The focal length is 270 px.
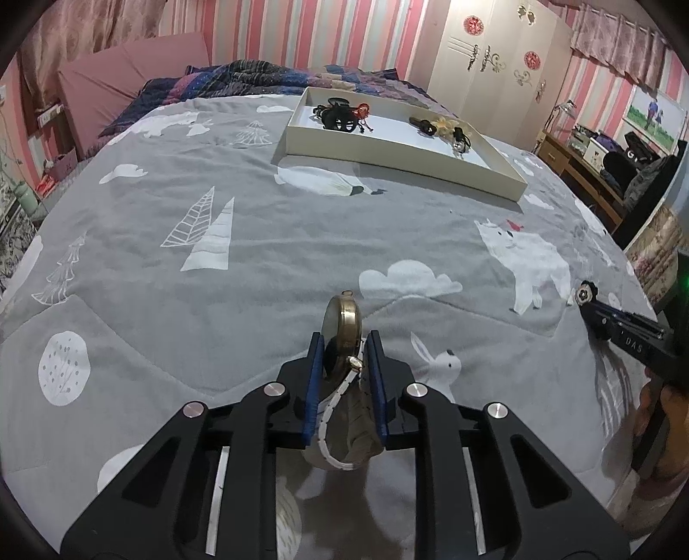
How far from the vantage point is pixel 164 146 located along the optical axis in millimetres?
261

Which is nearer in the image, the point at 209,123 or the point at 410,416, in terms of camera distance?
the point at 410,416

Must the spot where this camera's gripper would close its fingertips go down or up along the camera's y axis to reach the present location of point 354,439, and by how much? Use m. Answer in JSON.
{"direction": "down", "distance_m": 0.035}

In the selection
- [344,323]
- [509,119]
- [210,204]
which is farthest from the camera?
[509,119]

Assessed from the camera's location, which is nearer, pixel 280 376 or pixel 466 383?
pixel 280 376

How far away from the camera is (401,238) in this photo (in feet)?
0.704

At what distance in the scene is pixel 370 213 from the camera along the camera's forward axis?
22.8 centimetres

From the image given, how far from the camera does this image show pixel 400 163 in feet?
0.934

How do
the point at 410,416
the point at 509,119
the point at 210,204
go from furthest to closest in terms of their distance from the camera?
the point at 509,119, the point at 210,204, the point at 410,416

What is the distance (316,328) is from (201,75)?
1.844m

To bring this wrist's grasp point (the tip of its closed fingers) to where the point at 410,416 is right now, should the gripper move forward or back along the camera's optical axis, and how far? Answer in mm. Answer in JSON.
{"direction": "back", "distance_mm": 61}

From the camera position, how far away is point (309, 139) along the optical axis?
261 mm

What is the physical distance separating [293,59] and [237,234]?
9.662 ft

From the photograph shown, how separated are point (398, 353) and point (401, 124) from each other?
424 mm

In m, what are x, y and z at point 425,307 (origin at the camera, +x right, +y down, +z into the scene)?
(0.055, 0.022, 0.174)

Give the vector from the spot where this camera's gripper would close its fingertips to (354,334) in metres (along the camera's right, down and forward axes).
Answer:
(0.005, -0.010, -0.024)

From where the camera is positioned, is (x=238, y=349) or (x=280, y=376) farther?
(x=238, y=349)

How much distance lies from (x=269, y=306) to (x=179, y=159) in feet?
0.744

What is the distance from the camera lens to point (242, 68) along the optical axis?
1.316 meters

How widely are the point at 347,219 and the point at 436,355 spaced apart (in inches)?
5.00

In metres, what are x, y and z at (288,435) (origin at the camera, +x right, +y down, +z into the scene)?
(-0.015, 0.044, 0.062)

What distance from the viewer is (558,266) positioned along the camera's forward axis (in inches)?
9.66

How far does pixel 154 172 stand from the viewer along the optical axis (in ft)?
0.722

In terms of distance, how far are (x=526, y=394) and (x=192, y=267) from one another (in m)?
0.248

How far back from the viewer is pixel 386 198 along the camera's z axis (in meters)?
0.247

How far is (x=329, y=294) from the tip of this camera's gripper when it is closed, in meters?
0.044

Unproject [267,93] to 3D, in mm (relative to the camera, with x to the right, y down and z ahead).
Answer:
(-420, -990, 1167)
